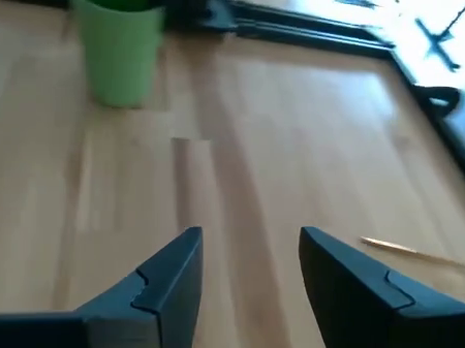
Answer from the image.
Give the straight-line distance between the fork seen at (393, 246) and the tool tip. About 313 mm from the fork seen at (393, 246).
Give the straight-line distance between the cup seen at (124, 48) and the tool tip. About 274 mm from the cup seen at (124, 48).
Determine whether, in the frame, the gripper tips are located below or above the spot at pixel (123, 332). The gripper tips appear above the spot at pixel (123, 332) in the frame.
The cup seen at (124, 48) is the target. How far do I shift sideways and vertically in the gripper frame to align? You'd move 106 mm to the left and 65 mm up.
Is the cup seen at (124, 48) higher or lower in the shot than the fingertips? The cup seen at (124, 48) is higher in the shot.
